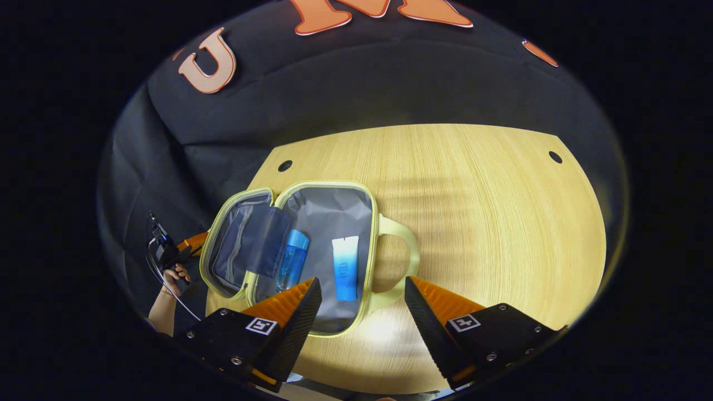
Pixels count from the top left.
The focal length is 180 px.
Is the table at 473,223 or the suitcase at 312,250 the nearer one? table
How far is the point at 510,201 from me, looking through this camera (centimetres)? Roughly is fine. 26
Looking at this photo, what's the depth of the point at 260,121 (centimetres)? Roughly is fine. 46
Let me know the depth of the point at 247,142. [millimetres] 533
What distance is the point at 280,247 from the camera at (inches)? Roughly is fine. 12
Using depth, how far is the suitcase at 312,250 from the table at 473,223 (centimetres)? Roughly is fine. 30
